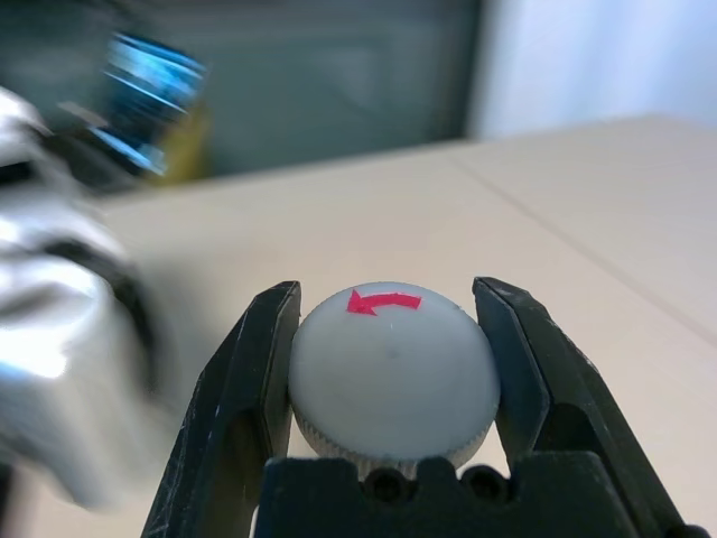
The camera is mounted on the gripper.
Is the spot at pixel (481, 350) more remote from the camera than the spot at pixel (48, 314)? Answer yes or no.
no
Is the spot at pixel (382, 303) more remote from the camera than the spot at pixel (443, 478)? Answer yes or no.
yes
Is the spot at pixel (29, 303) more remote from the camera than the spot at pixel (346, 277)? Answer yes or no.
no
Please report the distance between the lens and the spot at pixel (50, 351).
16.4 centimeters.
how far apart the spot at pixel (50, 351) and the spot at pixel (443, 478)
Around 16.3 centimeters, point to point.
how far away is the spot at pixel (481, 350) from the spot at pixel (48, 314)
roughly 15.8 centimeters
